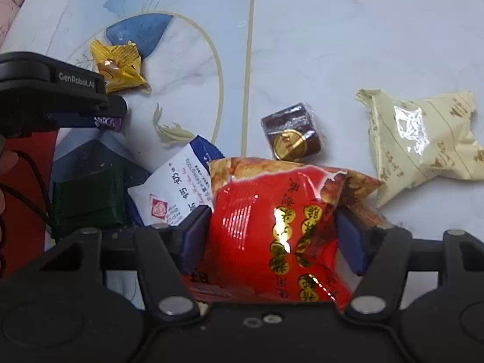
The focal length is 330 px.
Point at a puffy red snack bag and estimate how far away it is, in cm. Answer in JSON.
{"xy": [272, 235], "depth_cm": 11.7}
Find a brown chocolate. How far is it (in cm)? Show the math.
Pixel: (291, 132)
Opposite edges: (282, 110), (301, 158)
Apparent size = √((301 - 282)² + (158 - 110)²) = 52 px
Actual size ≈ 3.1 cm
Distance from the camera = focal length · actual size / apparent size = 330 · 3.1 / 52 = 19.7 cm
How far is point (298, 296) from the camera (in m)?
0.112
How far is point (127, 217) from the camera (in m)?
0.221
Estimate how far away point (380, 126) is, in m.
0.174
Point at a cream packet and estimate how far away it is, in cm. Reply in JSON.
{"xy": [420, 140], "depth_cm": 16.0}
